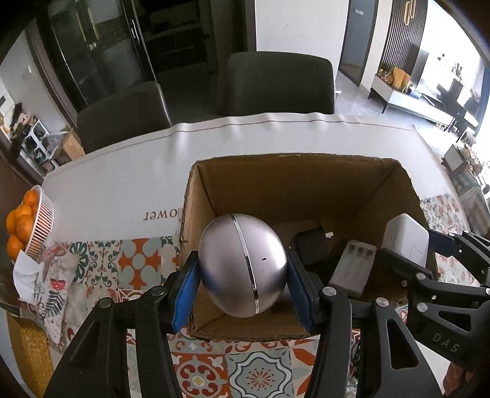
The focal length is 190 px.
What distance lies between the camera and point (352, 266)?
8.35 inches

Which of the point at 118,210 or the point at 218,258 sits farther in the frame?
the point at 118,210

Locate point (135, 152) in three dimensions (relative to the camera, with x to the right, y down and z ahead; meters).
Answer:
(-0.281, -0.146, 0.417)

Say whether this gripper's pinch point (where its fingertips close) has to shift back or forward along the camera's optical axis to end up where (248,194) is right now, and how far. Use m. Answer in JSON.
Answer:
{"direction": "forward", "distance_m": 0.088}

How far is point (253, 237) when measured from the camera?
10.2 cm

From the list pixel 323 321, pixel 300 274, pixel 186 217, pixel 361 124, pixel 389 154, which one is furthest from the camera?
pixel 361 124

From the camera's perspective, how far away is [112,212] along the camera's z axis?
336mm

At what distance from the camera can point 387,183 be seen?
190 millimetres

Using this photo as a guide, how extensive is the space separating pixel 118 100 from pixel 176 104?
1.662 m

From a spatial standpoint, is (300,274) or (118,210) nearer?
(300,274)

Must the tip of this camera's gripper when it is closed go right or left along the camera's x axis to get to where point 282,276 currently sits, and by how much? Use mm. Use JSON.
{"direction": "right", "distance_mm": 23}

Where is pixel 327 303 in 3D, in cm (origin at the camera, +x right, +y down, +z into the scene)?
(3.7, 4.2, 6.9)

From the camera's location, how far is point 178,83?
2087mm

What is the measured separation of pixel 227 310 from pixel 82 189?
1.729 ft

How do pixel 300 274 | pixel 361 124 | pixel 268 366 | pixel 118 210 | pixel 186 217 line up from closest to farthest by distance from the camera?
pixel 300 274, pixel 186 217, pixel 268 366, pixel 118 210, pixel 361 124

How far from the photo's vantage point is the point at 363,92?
1.948 m

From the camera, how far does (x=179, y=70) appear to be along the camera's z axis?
7.830 feet

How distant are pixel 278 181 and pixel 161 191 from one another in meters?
0.254

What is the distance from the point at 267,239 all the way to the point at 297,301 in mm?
39

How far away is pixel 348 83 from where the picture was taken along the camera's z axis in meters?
2.073

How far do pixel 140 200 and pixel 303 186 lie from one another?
1.023 ft

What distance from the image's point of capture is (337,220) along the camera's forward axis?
11.27 inches

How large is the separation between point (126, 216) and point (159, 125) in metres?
0.291

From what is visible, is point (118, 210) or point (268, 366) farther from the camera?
point (118, 210)

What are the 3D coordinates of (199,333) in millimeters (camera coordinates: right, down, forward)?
(-30, 87, 108)

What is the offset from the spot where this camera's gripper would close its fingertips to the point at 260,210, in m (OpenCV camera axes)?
(0.024, -0.032, 0.126)

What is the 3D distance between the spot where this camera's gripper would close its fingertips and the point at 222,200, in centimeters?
11.0
